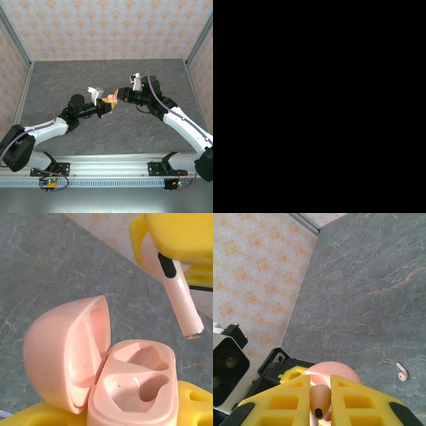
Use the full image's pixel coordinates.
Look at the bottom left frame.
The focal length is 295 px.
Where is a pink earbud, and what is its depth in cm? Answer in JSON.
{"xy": [180, 299], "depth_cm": 7.6}
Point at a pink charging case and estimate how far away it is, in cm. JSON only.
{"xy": [132, 400], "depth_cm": 7.3}
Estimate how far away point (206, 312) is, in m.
0.706
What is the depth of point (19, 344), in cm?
35.8
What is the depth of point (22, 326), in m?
0.381
